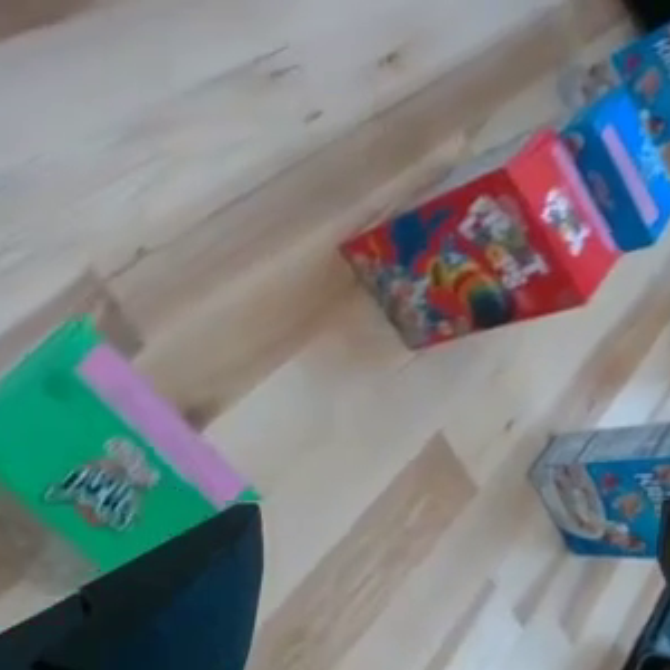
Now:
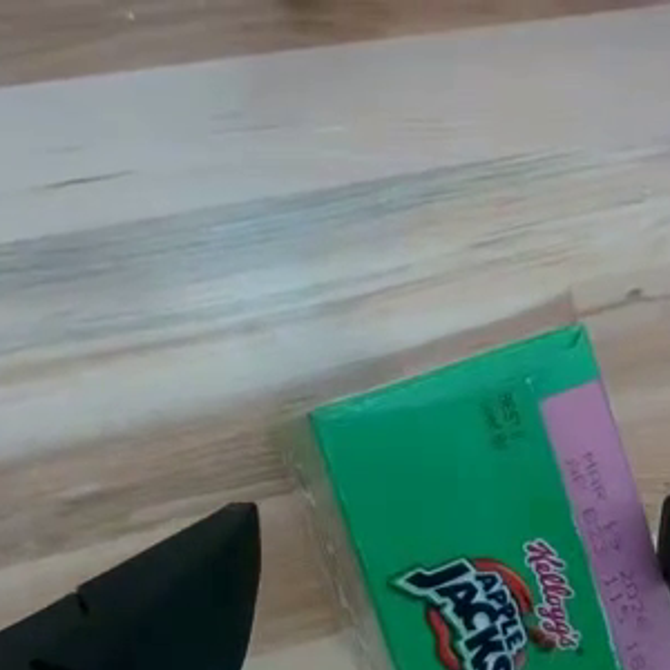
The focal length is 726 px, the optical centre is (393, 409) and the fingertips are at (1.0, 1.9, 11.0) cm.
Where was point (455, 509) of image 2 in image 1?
[56, 443]
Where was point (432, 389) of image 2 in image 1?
[17, 379]
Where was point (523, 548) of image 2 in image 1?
[105, 447]
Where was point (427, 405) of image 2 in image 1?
[18, 390]
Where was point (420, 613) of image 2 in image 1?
[70, 507]
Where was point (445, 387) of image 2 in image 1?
[23, 374]
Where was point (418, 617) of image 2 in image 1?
[70, 510]
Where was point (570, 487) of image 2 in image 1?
[116, 406]
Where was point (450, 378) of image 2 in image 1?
[26, 367]
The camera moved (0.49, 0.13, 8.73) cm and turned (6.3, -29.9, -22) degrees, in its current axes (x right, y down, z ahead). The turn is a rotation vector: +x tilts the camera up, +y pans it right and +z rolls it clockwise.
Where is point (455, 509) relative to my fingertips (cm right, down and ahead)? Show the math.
Match in image 1: (56, 443)
Lens distortion: small
Without the rotation = (56, 443) rotated by (-6.3, 29.9, 22) degrees = (444, 468)
Shift in y = 468 - 509 = -41 px
Pixels from centre = 468 - 409 = 59 px
Depth = (focal length × move down - pixels from centre × move ahead) / shift = (726 × 0.13 - 59 × 8.73) / (-41) = (94.38 - 515.07) / (-41) = -420.69 / (-41) = 10.3 cm
Right of the camera = (x - centre x) × depth / focal length = (455 - 393) × 10.3 / 726 = 0.9 cm
Down from the camera = (y - centre y) × depth / focal length = (509 - 409) × 10.3 / 726 = 1.4 cm
Offset = (right, down, depth) - fingertips = (0.9, 1.4, 10.3) - (1.0, 1.9, 11.0) = (-0.1, -0.5, -0.7) cm
Would closing now pinch that exact spot? yes
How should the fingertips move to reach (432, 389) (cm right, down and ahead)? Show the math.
Match in image 1: (17, 379)
Lens distortion: small, but the parallax is too slight for a reliable depth
Estimated depth ≈ 9.9 cm
Right of the camera = (x - centre x) × depth / focal length = (432 - 393) × 9.9 / 726 = 0.5 cm
Down from the camera = (y - centre y) × depth / focal length = (389 - 409) × 9.9 / 726 = -0.3 cm
Offset = (right, down, depth) - fingertips = (0.5, -0.3, 9.9) - (1.0, 1.9, 11.0) = (-0.5, -2.2, -1.1) cm
Would closing now pinch that exact spot? no
